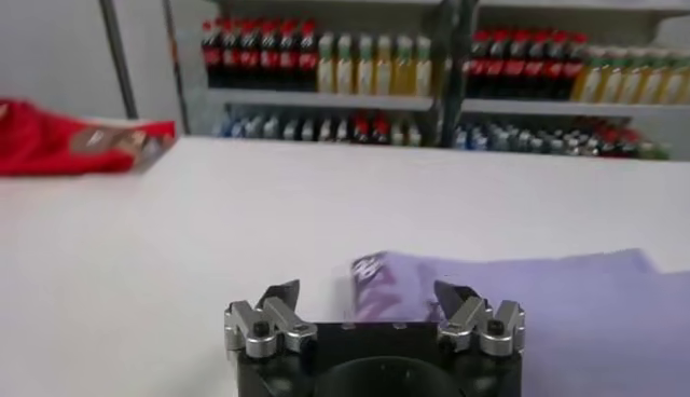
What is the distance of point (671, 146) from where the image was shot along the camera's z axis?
1436 millimetres

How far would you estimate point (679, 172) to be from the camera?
1.874 feet

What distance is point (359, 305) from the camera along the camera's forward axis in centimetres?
28.8

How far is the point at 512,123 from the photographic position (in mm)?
1589

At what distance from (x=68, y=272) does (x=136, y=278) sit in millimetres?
64

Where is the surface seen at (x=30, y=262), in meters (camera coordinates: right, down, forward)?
(-0.290, 0.054, 0.325)

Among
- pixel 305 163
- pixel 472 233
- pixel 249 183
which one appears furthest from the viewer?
pixel 305 163

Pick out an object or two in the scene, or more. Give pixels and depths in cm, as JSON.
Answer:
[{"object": "shirt", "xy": [588, 313], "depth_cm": 28.7}]

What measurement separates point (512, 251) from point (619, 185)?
287 millimetres

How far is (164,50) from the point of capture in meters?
1.86

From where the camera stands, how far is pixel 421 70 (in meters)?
1.31

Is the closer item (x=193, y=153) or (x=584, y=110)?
(x=193, y=153)

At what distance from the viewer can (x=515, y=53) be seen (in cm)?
128.3

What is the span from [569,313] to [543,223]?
0.15 metres

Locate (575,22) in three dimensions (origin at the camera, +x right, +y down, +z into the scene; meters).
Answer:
(0.983, -0.777, 1.506)

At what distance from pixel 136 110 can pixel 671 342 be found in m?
2.37

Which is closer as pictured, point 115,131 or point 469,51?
point 115,131

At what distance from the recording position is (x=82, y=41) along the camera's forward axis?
182.8 centimetres
